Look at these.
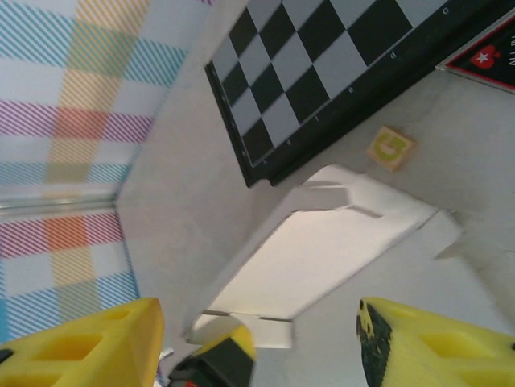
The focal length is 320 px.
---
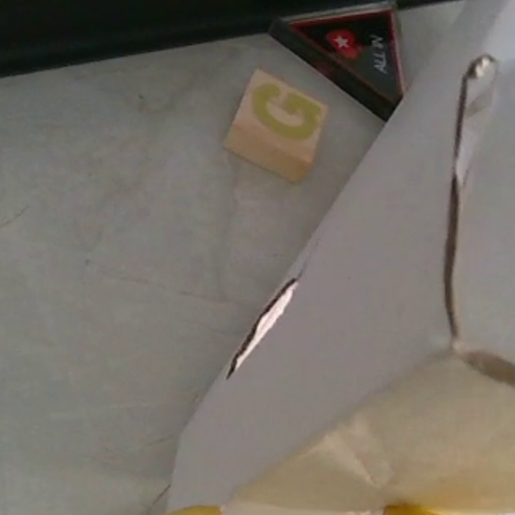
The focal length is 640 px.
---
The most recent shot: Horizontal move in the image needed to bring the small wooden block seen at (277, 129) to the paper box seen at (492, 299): right.
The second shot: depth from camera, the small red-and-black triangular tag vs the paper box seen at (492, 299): farther
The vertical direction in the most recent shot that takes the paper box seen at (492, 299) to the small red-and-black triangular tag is up.
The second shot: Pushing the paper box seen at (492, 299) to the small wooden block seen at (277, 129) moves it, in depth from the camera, farther
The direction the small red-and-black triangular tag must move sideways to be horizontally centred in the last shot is left.
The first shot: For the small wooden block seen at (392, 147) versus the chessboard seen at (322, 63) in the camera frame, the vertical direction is down.
